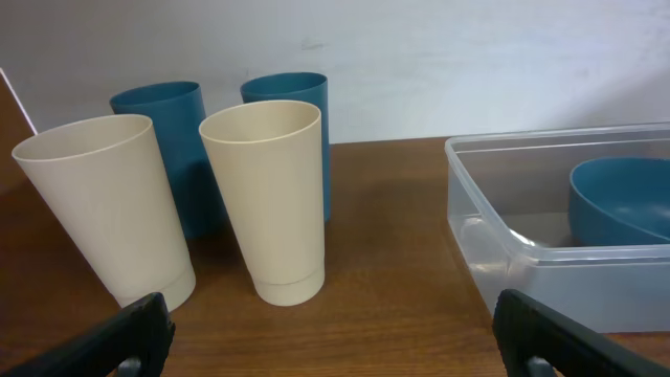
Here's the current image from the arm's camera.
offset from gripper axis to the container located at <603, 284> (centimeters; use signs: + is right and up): (17.9, -8.4)
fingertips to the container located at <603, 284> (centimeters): 22.3
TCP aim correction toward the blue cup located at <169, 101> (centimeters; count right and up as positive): (-16.0, 0.6)
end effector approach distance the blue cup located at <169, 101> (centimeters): 25.7
